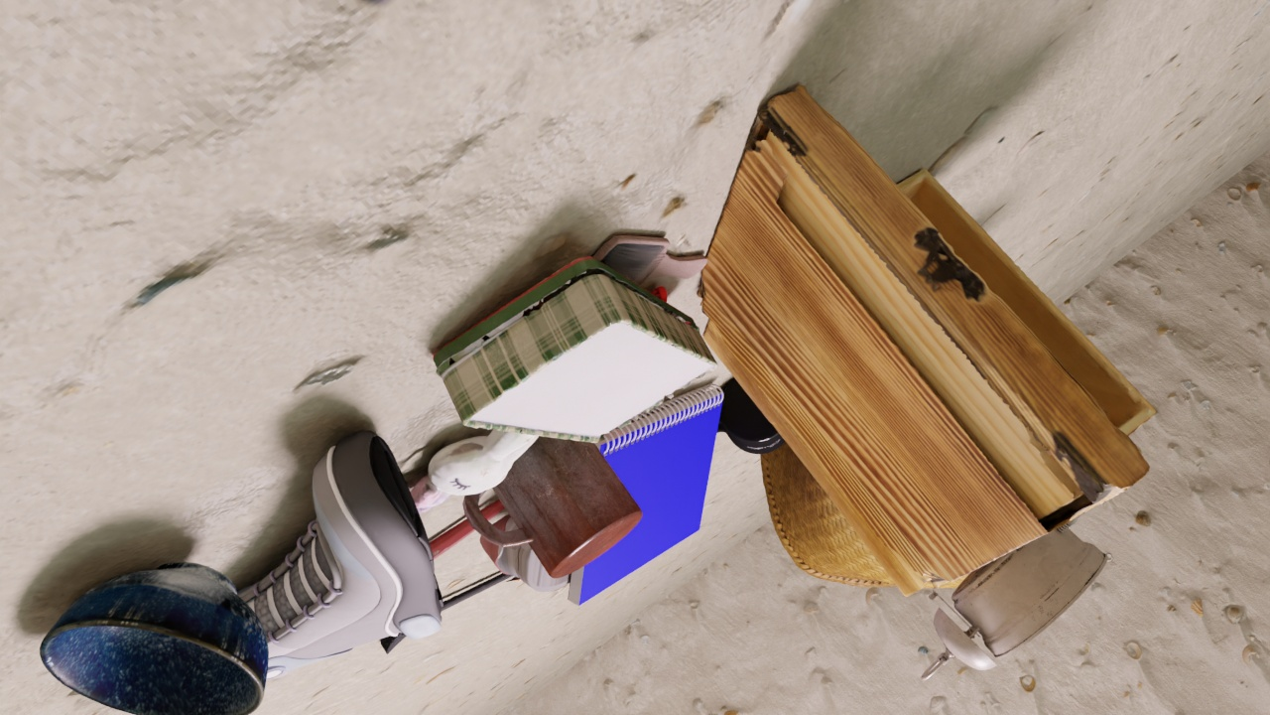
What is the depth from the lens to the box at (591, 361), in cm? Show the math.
Edge pixels: (464, 424), (667, 302)
Real span across the view ≈ 15.0 cm
Span in pixels = sqrt((667 - 464)^2 + (424 - 302)^2) = 237 px
Focal length ≈ 910 px
Distance from the camera = focal length * real span / span in pixels = 910 * 15.0 / 237 = 57.6 cm
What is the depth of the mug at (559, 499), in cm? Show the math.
Edge pixels: (528, 449), (603, 553)
Real span across the view ≈ 10.0 cm
Span in pixels = sqrt((603 - 528)^2 + (553 - 449)^2) = 128 px
Distance from the camera = focal length * real span / span in pixels = 910 * 10.0 / 128 = 71.1 cm
